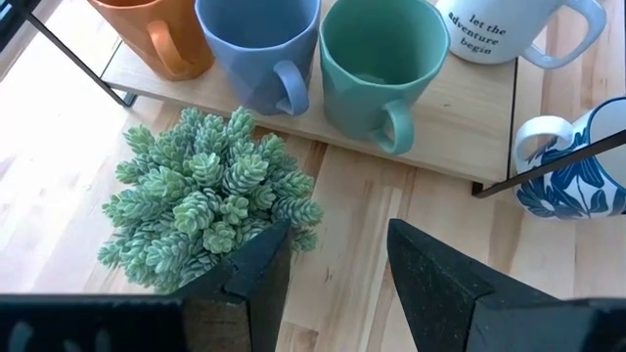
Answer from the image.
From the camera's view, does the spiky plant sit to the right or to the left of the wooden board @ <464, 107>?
left
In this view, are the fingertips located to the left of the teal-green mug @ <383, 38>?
yep
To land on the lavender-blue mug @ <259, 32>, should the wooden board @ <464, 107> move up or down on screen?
up
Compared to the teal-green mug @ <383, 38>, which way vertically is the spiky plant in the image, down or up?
down
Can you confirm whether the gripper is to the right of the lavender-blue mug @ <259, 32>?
yep
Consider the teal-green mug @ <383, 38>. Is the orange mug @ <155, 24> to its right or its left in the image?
left
